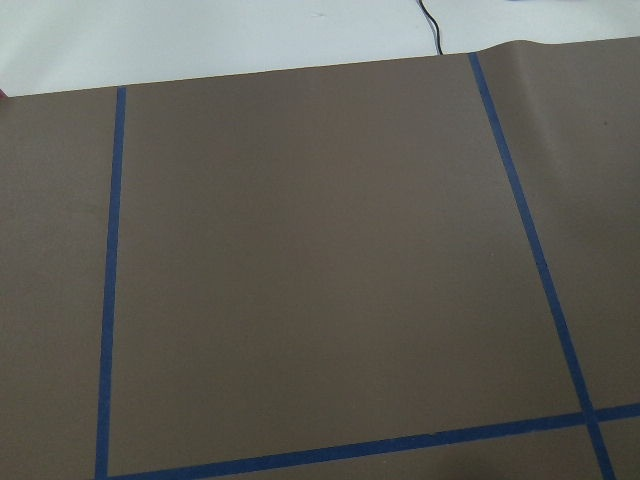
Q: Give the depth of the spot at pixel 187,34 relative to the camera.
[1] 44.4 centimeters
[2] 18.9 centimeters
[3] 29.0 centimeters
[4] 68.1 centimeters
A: [4]
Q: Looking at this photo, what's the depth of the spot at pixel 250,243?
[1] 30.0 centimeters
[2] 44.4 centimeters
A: [2]
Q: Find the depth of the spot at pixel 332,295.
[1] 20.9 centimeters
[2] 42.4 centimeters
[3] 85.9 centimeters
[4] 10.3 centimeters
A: [2]
